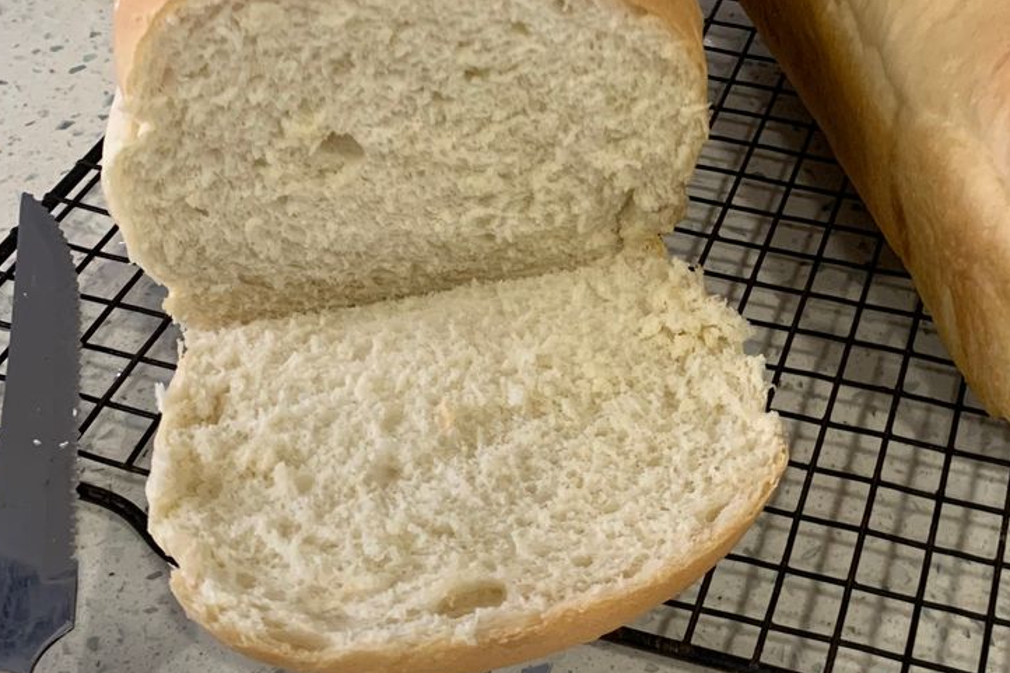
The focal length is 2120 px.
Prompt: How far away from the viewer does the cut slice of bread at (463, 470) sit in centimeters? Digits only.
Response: 39.1

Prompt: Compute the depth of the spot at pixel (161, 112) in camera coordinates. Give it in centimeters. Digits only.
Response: 39.0

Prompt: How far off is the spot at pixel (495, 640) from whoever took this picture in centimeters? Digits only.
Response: 36.2

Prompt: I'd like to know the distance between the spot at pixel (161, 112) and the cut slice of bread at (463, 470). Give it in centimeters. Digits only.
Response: 8.6

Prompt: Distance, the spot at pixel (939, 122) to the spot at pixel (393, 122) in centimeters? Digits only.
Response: 10.5

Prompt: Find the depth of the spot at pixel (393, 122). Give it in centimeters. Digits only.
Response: 40.6

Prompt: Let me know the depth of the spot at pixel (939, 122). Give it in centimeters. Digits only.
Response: 41.1

